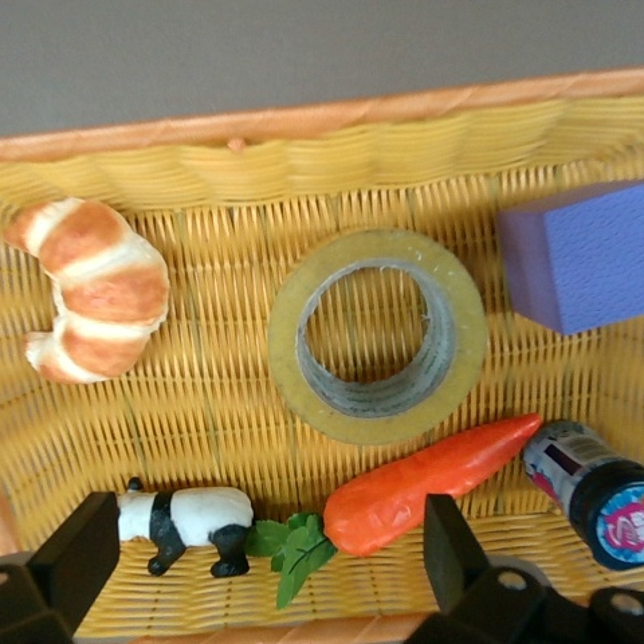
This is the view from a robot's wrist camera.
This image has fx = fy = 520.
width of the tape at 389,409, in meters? I'd put it at 0.109 meters.
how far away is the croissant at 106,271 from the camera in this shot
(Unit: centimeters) About 25.3 centimeters from the camera.
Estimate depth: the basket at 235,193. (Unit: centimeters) The camera is 28.3 centimeters from the basket at 235,193.
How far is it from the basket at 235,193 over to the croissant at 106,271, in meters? ~0.080 meters
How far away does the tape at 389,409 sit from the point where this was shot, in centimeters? Around 27.6 centimeters.
